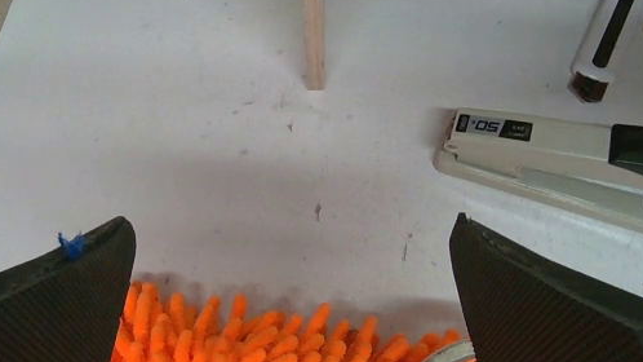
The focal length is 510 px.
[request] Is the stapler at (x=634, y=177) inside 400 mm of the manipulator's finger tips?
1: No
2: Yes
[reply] 2: Yes
